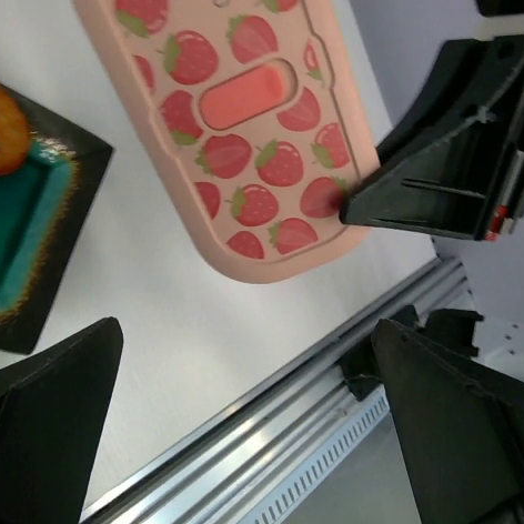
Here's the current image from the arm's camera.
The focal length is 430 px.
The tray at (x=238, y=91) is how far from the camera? 19.5 centimeters.
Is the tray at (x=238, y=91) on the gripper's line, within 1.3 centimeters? No.
